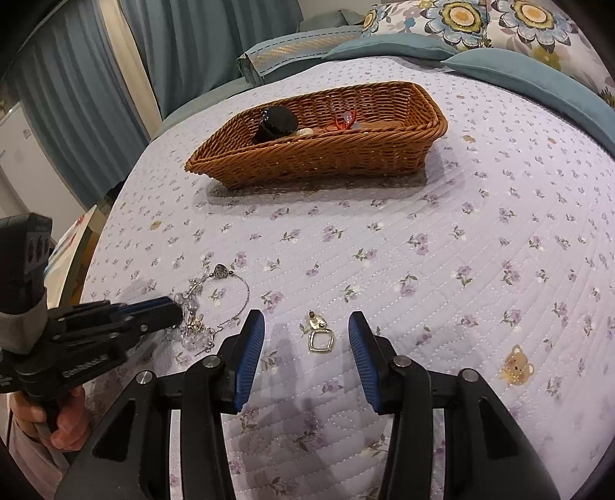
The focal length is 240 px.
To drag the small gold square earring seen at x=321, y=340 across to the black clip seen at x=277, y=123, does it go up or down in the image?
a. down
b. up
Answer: b
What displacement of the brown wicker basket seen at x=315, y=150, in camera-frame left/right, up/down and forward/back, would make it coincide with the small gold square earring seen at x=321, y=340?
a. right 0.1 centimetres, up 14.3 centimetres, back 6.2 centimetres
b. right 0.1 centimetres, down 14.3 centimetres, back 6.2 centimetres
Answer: b
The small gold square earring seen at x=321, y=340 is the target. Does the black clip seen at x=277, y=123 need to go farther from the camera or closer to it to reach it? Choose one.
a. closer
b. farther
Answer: a
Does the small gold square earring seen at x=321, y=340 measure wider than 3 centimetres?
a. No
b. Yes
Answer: a
